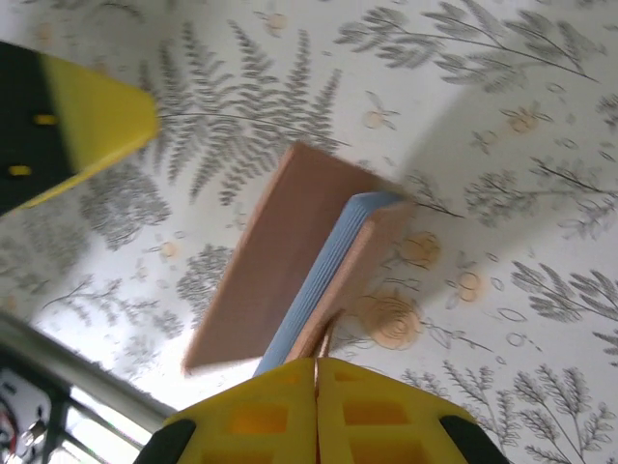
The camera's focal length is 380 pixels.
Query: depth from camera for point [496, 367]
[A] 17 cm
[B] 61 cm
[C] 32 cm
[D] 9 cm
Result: [A] 17 cm
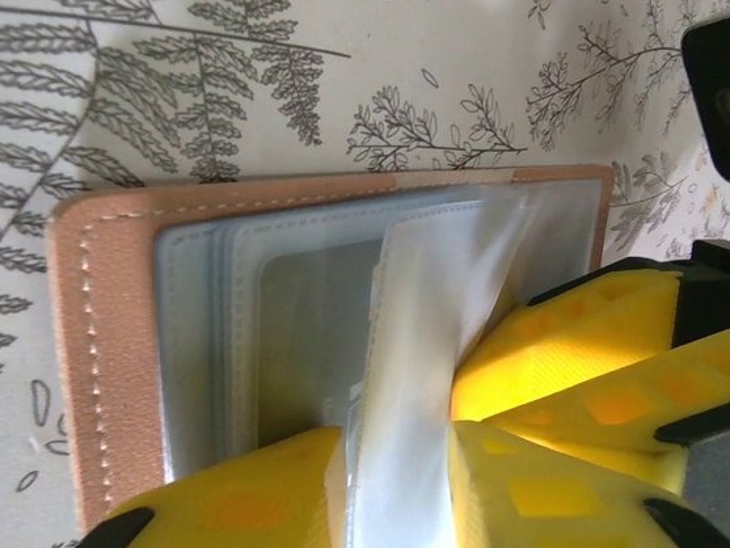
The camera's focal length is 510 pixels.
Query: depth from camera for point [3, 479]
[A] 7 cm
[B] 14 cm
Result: [A] 7 cm
